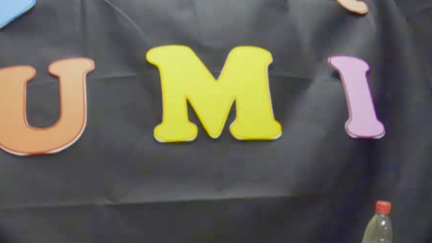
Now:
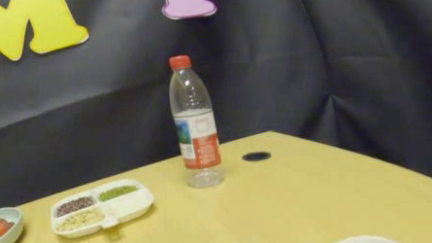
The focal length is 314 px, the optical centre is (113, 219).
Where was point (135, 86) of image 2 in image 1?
[308, 196]
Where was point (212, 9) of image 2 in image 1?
[382, 132]
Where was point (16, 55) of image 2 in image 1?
[215, 133]
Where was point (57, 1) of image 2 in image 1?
[262, 88]
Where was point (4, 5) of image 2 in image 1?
[214, 75]
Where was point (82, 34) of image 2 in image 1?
[276, 130]
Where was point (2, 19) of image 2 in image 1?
[211, 90]
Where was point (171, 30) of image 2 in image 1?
[346, 146]
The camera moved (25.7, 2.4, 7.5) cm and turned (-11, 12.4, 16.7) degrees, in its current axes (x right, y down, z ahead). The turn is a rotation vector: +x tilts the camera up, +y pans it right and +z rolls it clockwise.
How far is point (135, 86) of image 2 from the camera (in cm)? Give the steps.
In image 1: (308, 196)
Lens distortion: too large to triangulate
Estimated depth ~ 73.3 cm
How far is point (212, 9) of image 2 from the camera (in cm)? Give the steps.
In image 1: (382, 132)
Lens distortion: too large to triangulate
Estimated depth ~ 64.7 cm
